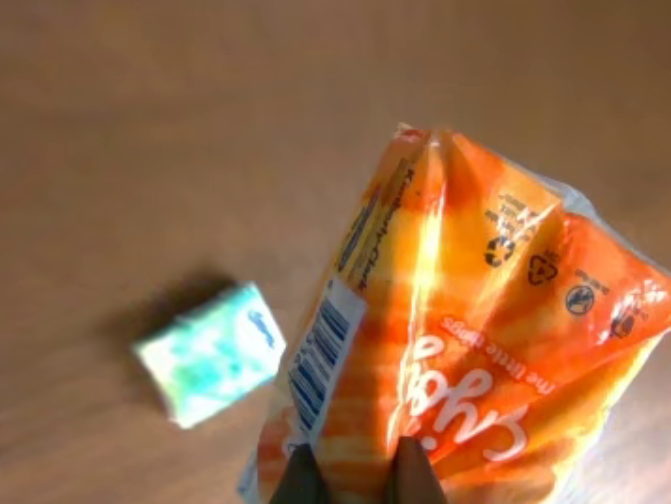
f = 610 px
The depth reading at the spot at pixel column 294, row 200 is 40 cm.
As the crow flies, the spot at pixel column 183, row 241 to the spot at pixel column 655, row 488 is 46 cm.
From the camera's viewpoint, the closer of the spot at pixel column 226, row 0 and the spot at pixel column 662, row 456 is the spot at pixel column 226, row 0.
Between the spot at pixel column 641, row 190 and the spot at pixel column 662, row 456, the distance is 24 cm.
